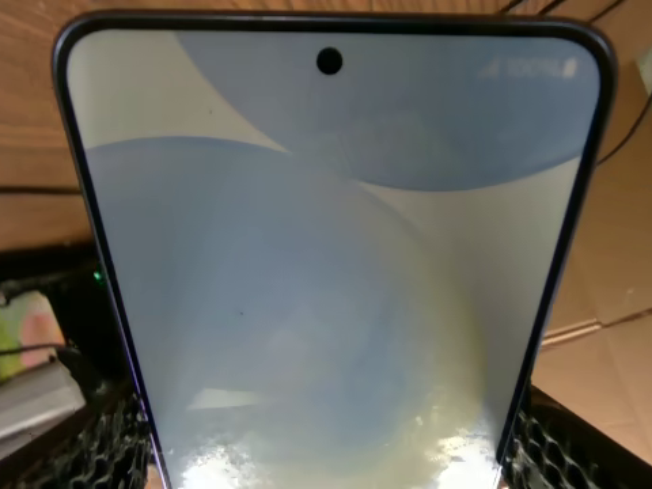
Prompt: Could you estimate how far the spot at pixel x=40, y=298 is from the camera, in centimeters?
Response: About 41cm from the camera.

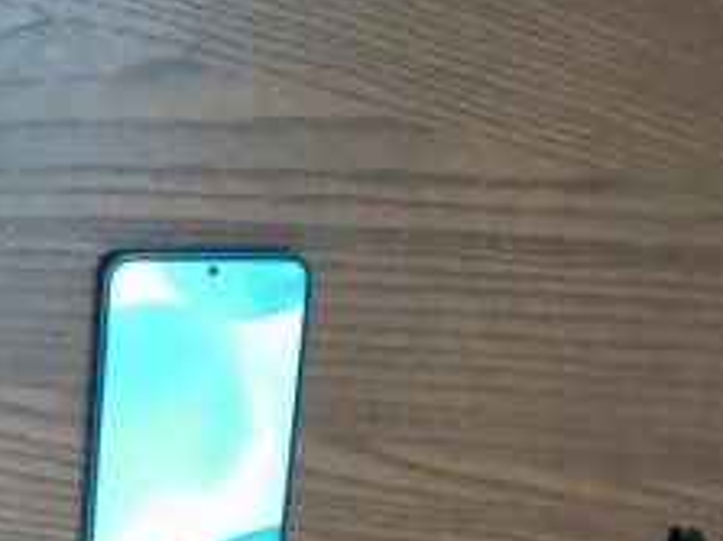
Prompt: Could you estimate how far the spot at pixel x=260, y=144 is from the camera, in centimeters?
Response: About 36cm from the camera.

